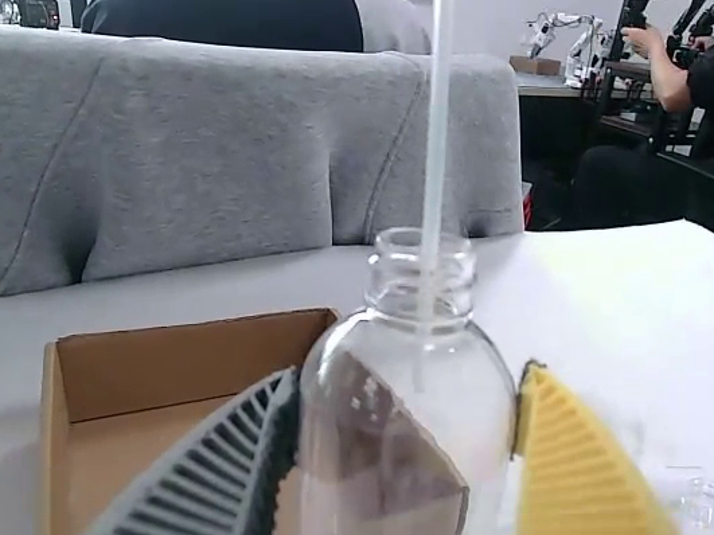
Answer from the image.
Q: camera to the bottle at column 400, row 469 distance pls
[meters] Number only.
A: 0.109
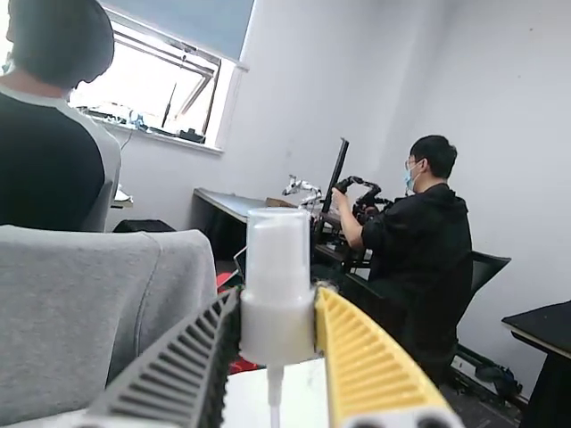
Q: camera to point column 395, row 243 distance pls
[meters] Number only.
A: 1.415
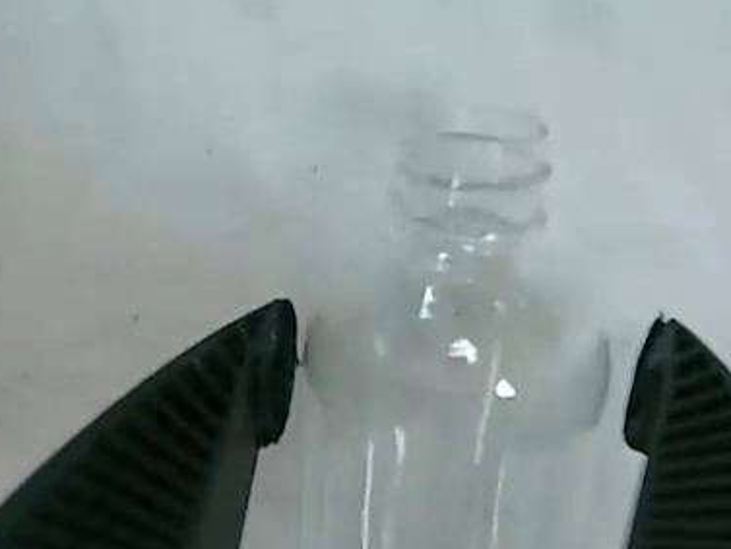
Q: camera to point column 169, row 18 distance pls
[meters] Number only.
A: 0.144
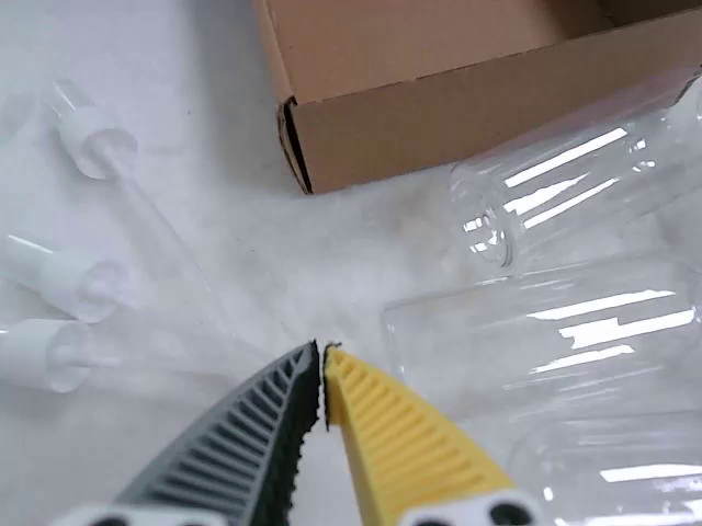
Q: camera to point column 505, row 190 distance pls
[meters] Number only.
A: 0.187
